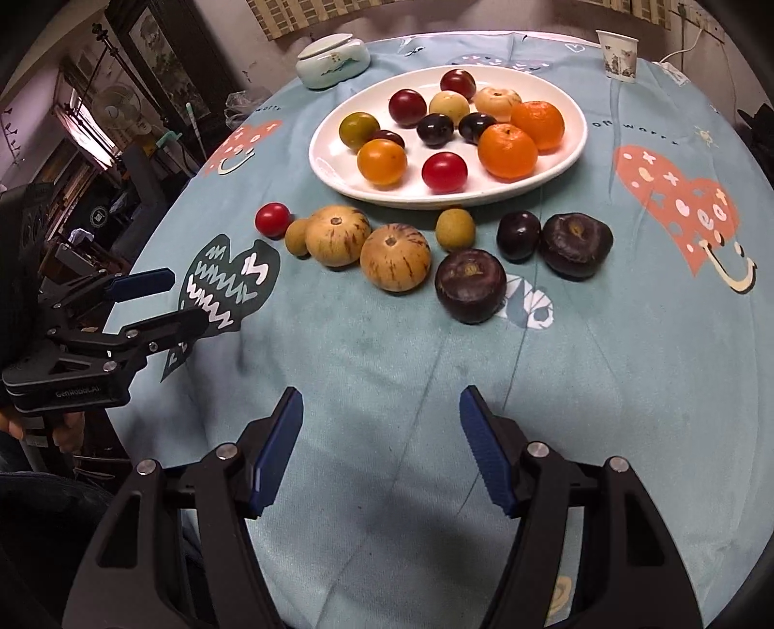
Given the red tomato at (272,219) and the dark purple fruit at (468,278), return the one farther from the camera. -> the red tomato
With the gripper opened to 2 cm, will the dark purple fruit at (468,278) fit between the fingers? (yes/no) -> no
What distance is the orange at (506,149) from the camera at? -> 16.6 cm
